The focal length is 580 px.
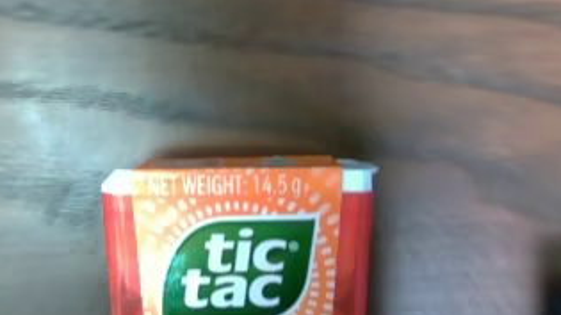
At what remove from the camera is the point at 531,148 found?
0.393 feet

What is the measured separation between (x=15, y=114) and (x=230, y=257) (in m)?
0.059

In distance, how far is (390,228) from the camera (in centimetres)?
11.9

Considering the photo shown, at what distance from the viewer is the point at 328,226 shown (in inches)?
3.09

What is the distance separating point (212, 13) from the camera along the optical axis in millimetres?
111

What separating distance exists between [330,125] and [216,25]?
29 mm

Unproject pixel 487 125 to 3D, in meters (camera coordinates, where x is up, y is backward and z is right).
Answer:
(0.006, -0.118, 0.040)

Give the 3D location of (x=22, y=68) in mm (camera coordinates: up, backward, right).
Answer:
(17, -108, -50)

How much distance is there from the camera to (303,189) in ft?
0.256

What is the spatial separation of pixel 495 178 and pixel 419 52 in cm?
3.0

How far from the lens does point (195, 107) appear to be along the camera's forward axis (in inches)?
4.42

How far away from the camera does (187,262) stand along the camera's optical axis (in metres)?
0.076

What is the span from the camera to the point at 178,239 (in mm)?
76

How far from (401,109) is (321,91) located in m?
0.016

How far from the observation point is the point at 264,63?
11.3cm

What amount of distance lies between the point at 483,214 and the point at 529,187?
11 millimetres

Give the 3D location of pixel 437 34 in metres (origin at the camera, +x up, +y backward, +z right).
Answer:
(0.024, -0.116, 0.030)

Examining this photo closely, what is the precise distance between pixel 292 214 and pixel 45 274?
6.2 centimetres
